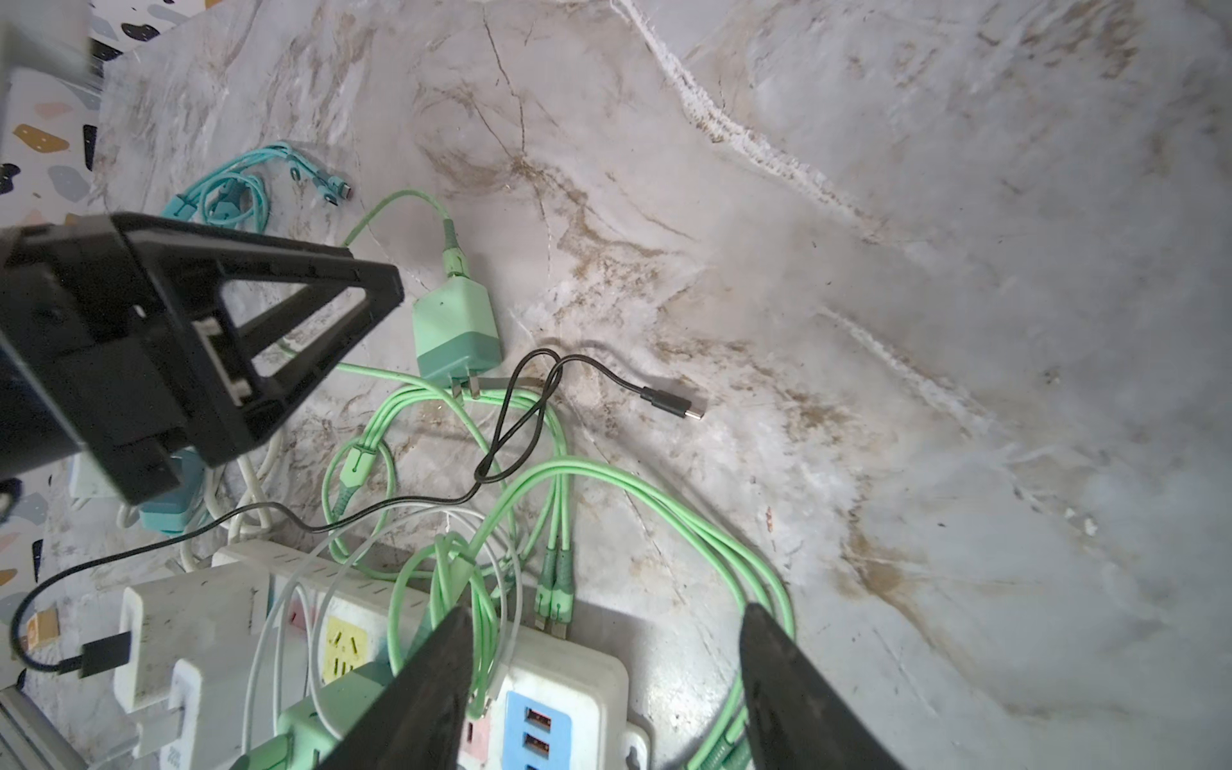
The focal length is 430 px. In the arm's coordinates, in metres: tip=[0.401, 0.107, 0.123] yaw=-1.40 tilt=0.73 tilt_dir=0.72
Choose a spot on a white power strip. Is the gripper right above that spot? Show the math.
White power strip: at (554, 720)
Spot straight below the gripper: (708, 540)
Offset right in the image: about -0.062 m
Offset up in the image: about -0.070 m
Image right, in the arm's axes = (cos(yaw), sin(yaw)) = (cos(-1.40), sin(-1.40)) = (0.170, -0.985)
Image up, in the arm's axes = (-sin(yaw), cos(yaw)) = (0.985, 0.170)
Move = offset right * image right + offset up * image up = -0.062 * (0.170, -0.985) + (-0.070) * (0.985, 0.170) = (-0.079, 0.049) m
Goal = tip + move = (0.401, 0.107) + (-0.079, 0.049) = (0.322, 0.156) m
Distance to move = sqrt((-0.079)^2 + 0.049^2) = 0.093 m
Lined up (within 0.02 m)? 0.093 >= 0.02, so no
